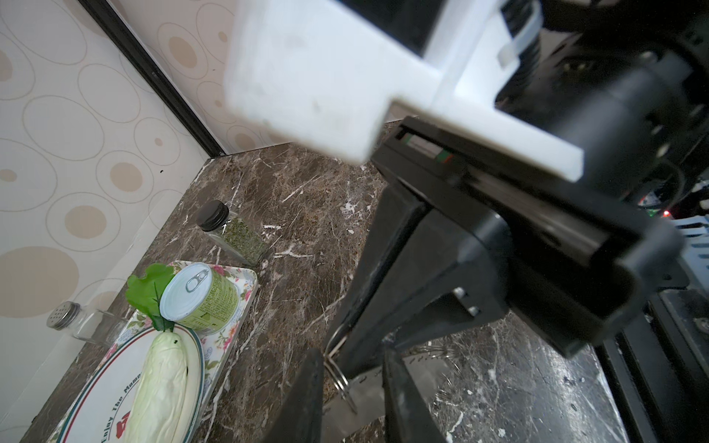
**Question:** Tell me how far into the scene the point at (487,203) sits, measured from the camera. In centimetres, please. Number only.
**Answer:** 8.6

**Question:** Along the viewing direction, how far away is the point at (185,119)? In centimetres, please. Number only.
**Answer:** 63.7

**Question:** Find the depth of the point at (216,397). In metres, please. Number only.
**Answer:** 0.297

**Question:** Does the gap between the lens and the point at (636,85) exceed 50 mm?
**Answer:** Yes

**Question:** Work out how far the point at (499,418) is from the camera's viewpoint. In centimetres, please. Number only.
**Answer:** 21.6

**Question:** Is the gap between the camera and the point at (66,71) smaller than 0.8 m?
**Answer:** Yes

